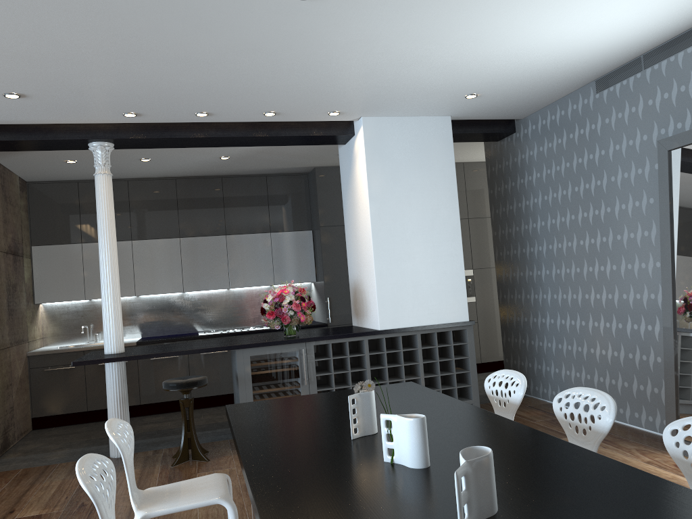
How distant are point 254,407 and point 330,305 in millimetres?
4479

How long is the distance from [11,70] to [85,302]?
4.47 metres

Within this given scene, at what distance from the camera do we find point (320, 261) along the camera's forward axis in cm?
802

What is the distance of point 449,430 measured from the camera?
2.59 metres

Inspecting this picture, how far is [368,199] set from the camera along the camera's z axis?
5.76 meters

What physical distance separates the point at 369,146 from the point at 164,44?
8.02 feet

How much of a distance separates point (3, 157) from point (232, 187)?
109 inches

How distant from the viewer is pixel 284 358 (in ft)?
18.1

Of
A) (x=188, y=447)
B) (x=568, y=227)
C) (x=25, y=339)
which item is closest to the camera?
(x=188, y=447)

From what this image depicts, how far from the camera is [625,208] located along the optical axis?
4.97 meters

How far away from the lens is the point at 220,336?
24.7 ft

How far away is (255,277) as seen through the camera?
26.6 feet

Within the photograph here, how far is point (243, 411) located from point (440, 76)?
3031 millimetres

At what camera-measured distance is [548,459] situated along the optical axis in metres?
2.08

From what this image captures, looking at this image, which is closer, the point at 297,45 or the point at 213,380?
the point at 297,45

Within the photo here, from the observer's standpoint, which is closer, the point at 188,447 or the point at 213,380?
the point at 188,447

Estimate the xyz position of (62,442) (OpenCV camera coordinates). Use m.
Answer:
(-2.95, 1.90, 6.23)

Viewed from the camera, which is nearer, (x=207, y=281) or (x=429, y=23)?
(x=429, y=23)

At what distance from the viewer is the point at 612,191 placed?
5105 mm

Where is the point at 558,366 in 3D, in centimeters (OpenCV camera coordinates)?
(214, 108, 604)

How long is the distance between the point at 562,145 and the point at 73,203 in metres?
5.83

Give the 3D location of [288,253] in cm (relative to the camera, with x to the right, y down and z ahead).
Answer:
(-79, -9, 823)

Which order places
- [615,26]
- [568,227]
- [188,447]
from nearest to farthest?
[615,26] → [188,447] → [568,227]
